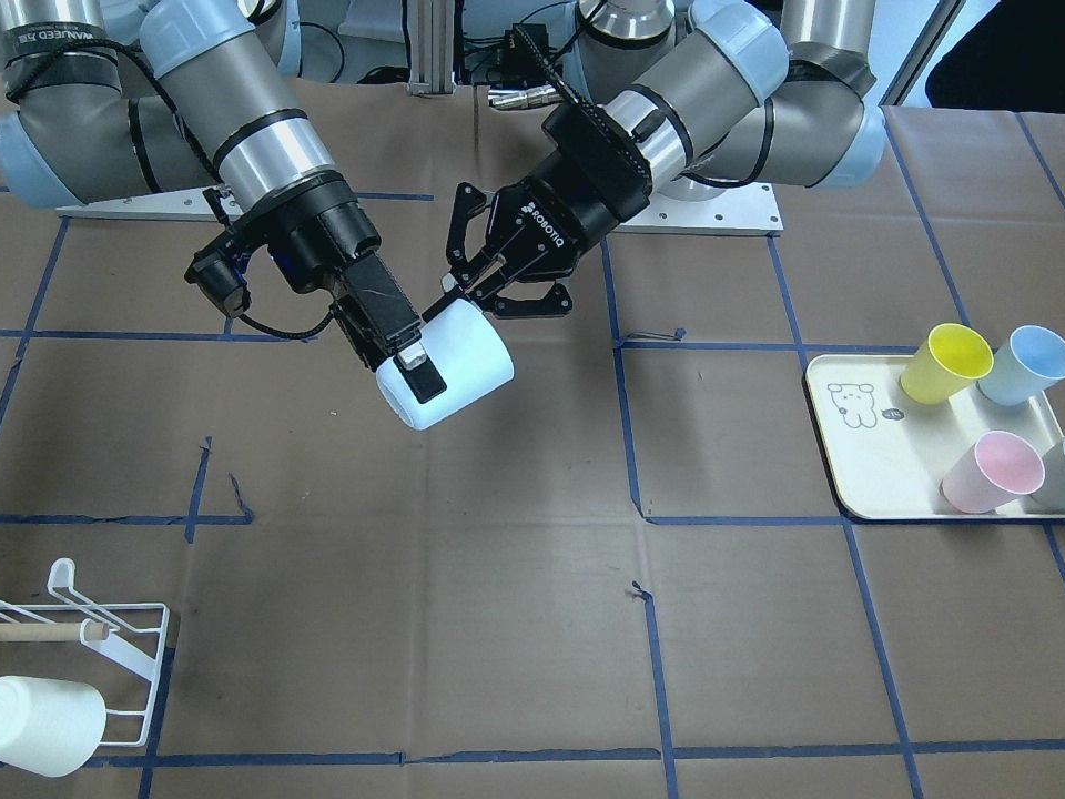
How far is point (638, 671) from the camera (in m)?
0.79
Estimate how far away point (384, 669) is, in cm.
77.4
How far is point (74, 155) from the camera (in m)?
0.60
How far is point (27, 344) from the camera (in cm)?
94.3
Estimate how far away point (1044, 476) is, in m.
0.83
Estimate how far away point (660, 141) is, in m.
0.56
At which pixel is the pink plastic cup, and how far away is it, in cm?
(1001, 469), 87.4 cm
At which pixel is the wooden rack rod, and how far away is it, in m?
(79, 629), 0.607 m
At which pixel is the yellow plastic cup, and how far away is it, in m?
(955, 357), 0.938 m
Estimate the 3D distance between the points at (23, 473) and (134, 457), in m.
0.12
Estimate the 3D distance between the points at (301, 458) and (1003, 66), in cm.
237.2
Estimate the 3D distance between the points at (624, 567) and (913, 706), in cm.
31.3
